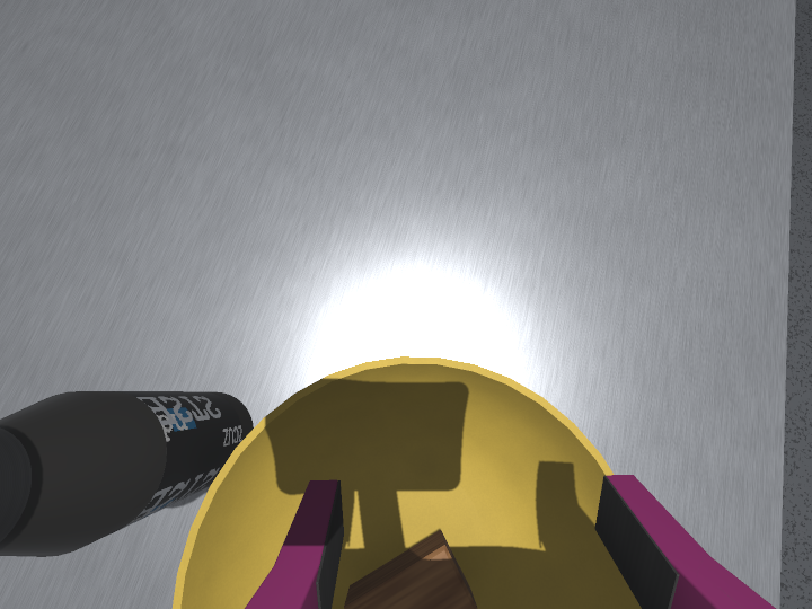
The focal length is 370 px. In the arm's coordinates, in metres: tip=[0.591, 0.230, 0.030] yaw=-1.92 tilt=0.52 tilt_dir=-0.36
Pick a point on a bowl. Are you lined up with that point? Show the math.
Bowl: pixel (414, 486)
Where the gripper would land: (443, 459)
Offset right in the image ~ -0.015 m
Offset up in the image ~ -0.013 m
Image right, in the arm's axes = (cos(yaw), sin(yaw)) = (cos(-1.92), sin(-1.92)) = (-0.342, -0.940)
Image up, in the arm's axes = (-sin(yaw), cos(yaw)) = (0.940, -0.342)
Move = offset right * image right + offset up * image up = -0.015 * (-0.342, -0.940) + (-0.013) * (0.940, -0.342) = (-0.007, 0.019) m
New position = tip + move = (0.591, 0.230) + (-0.007, 0.019) = (0.584, 0.249) m
Distance to move = sqrt((-0.007)**2 + 0.019**2) = 0.02025 m
Lined up (within 0.02 m)? 0.02025 >= 0.02, so no
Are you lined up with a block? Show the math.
Block: pixel (415, 581)
Where the gripper would land: (443, 459)
Offset right in the image ~ -0.016 m
Offset up in the image ~ -0.045 m
Image right, in the arm's axes = (cos(yaw), sin(yaw)) = (cos(-1.92), sin(-1.92)) = (-0.342, -0.940)
Image up, in the arm's axes = (-sin(yaw), cos(yaw)) = (0.940, -0.342)
Move = offset right * image right + offset up * image up = -0.016 * (-0.342, -0.940) + (-0.045) * (0.940, -0.342) = (-0.037, 0.030) m
New position = tip + move = (0.591, 0.230) + (-0.037, 0.030) = (0.554, 0.260) m
Distance to move = sqrt((-0.037)**2 + 0.030**2) = 0.048 m
Lined up (within 0.02 m)? 0.048 >= 0.02, so no
